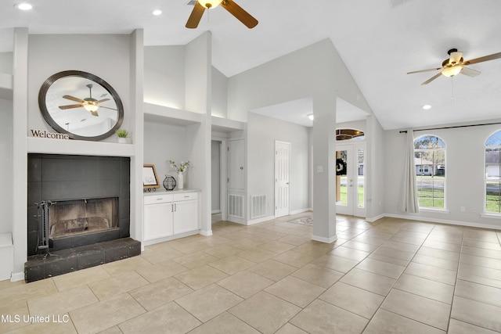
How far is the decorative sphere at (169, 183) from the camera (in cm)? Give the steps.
Endpoints: (169, 175), (169, 190)
Physical size ≈ 30.5 cm
Size in the image = 190 − 175 = 15 px
Focal length ≈ 250 px
Depth = focal length × physical size ÷ size in the image = 250 × 30.5 ÷ 15 = 508.3 cm
